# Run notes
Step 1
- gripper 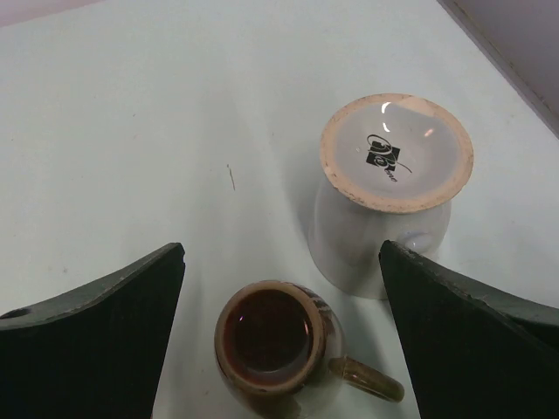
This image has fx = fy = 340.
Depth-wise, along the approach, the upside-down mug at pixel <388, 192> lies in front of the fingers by 1.8 cm.
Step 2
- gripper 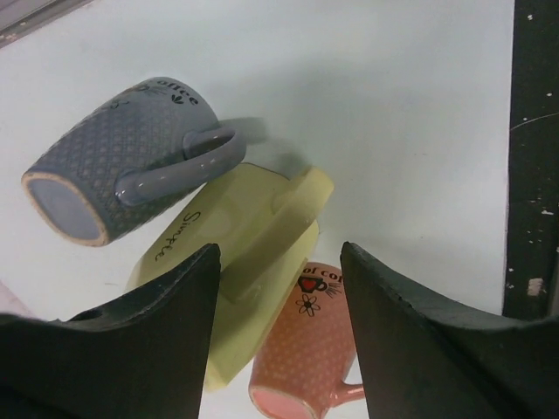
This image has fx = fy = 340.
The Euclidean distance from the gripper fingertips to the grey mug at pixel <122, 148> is 8.3 cm.
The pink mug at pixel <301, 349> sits 19.6 cm from the camera.
